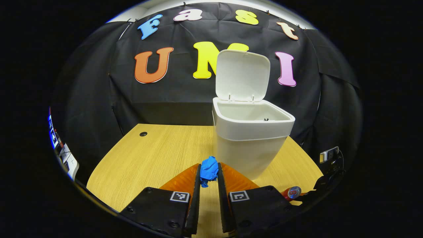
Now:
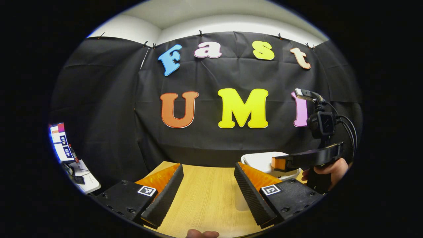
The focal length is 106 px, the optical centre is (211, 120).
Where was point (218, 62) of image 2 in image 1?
[197, 23]
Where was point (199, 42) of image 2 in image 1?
[181, 10]
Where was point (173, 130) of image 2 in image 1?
[145, 86]
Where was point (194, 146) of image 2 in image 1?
[168, 102]
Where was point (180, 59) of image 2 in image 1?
[159, 24]
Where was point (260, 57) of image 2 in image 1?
[242, 21]
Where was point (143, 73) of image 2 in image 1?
[121, 42]
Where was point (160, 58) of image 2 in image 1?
[139, 27]
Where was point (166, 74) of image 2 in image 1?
[142, 38]
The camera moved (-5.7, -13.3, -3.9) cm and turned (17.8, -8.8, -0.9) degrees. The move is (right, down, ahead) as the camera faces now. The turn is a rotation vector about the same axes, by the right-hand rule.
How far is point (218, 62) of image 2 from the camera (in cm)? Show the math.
In image 1: (197, 23)
Lens distortion: too large to triangulate
Estimated depth ≈ 64.8 cm
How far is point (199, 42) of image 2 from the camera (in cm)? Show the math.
In image 1: (181, 10)
Lens distortion: too large to triangulate
Estimated depth ≈ 64.0 cm
